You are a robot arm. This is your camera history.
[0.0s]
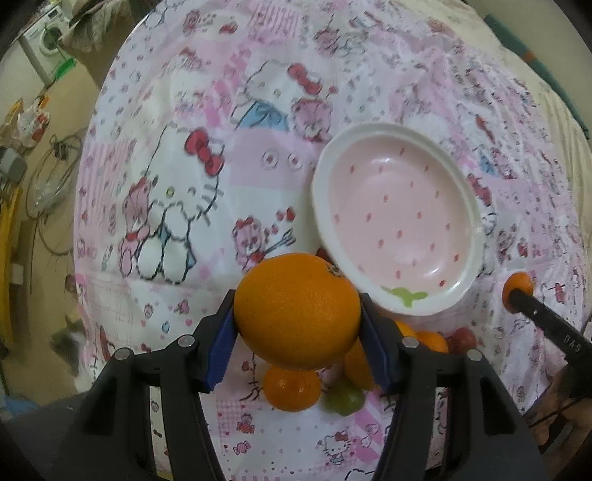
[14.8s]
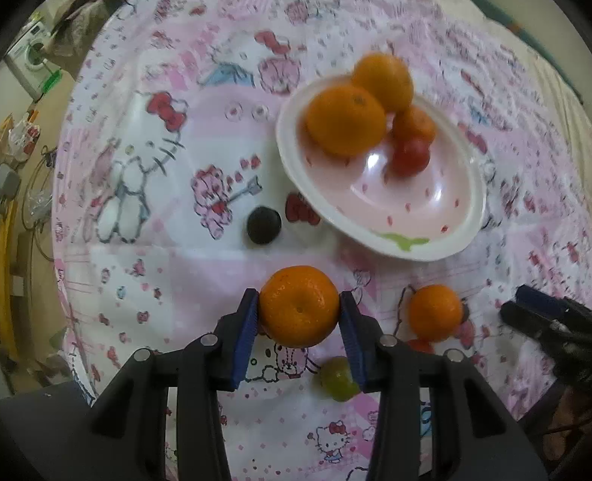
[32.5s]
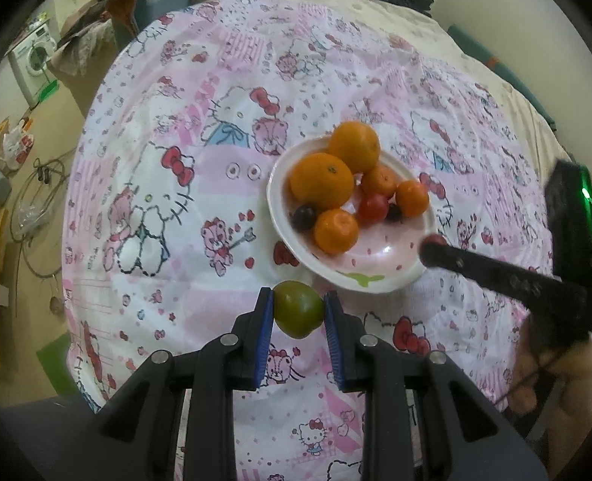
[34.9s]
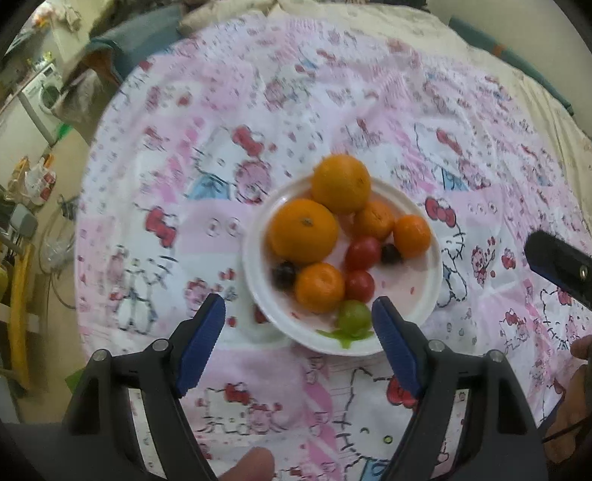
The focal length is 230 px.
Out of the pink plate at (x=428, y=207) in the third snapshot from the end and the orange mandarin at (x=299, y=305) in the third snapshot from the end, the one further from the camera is the pink plate.
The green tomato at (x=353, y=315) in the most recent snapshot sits 180mm from the camera.
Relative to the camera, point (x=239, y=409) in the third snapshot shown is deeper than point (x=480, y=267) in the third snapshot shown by 36mm.
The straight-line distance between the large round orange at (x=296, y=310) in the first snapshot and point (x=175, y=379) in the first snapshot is 52mm.
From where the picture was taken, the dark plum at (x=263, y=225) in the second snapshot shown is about 147mm away.
